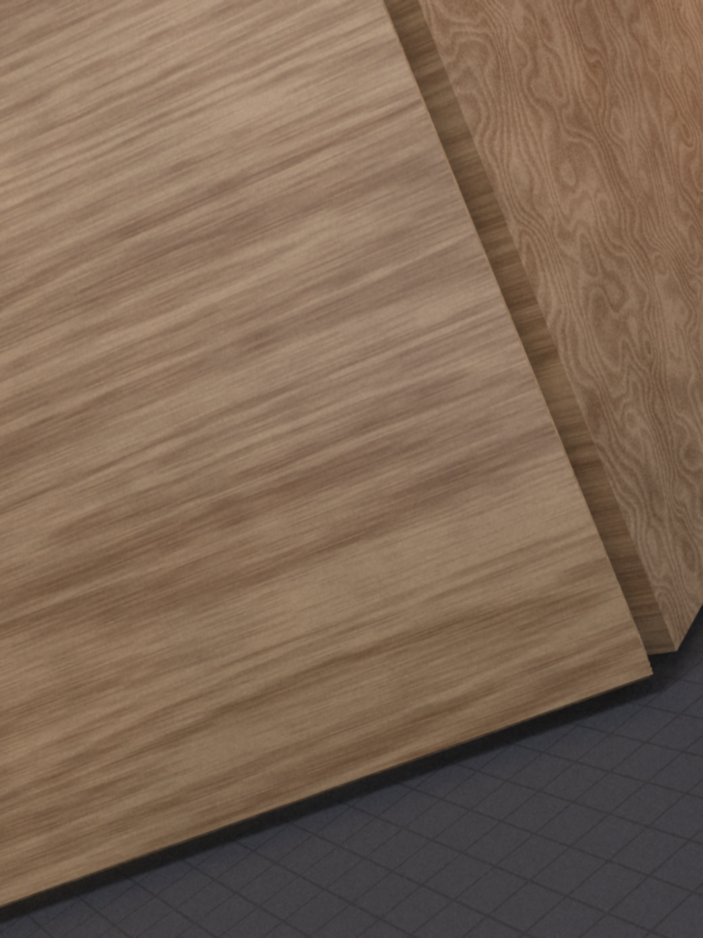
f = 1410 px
<question>Give the depth of pixel (x=97, y=606) relative to the camera. A rough figure will do.</question>
<answer>28 cm</answer>
<question>does pixel (x=9, y=88) exceed 44 cm in distance from the camera</question>
<answer>nope</answer>
<question>In the actual world, pixel (x=97, y=606) is how far from pixel (x=291, y=420)? A rough figure will do.</question>
<answer>5 cm</answer>
<question>how far away is pixel (x=305, y=669) from the camera in this shot
A rough figure will do.</question>
<answer>28 cm</answer>
<question>Tell me the distance between the camera and pixel (x=349, y=33). A rough figure will do.</question>
<answer>24 cm</answer>
<question>Guess how far pixel (x=291, y=420) is from the lens. A rough figure will do.</question>
<answer>27 cm</answer>
